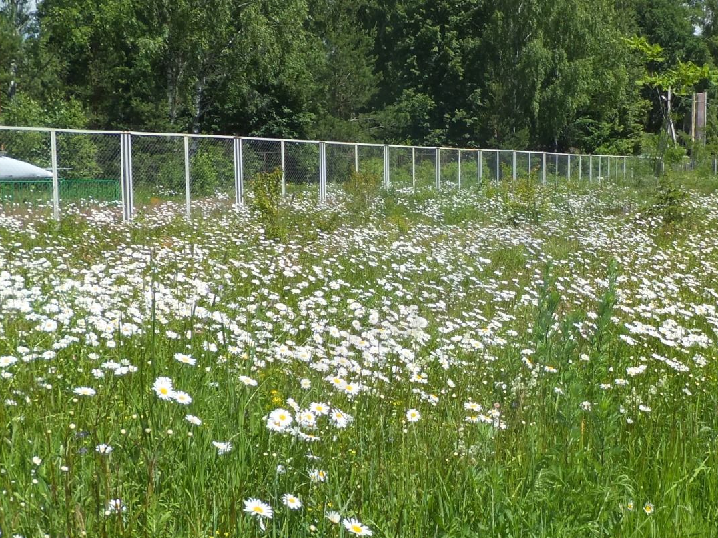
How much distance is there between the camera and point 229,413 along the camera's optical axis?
3.21m

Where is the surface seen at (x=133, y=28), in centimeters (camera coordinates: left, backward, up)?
(908, -3545, 984)

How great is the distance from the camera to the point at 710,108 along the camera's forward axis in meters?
61.1

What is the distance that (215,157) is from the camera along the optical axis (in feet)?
55.4

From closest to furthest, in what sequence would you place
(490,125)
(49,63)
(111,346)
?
(111,346) → (49,63) → (490,125)

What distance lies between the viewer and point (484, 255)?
30.4 ft

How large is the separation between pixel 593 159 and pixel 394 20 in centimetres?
1830

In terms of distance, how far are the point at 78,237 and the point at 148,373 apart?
7.33m

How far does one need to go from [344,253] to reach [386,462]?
560cm

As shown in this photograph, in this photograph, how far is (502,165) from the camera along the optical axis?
28743 mm

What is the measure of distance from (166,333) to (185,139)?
1233 cm

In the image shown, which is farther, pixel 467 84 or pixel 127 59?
pixel 467 84

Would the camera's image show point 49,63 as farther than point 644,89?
No

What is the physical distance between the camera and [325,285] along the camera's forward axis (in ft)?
21.0

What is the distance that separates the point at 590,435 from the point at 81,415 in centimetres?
196

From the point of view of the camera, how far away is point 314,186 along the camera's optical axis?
1867 cm

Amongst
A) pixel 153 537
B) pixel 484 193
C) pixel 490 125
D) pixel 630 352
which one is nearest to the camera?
pixel 153 537

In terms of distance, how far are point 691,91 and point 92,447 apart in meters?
61.8

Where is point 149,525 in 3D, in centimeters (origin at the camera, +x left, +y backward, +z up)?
(54, -227, -68)

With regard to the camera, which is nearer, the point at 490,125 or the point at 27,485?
the point at 27,485

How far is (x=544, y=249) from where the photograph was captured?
9719mm

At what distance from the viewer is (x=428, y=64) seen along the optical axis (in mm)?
50889

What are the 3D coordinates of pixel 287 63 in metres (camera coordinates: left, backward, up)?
(2.82, -34.82, 8.43)
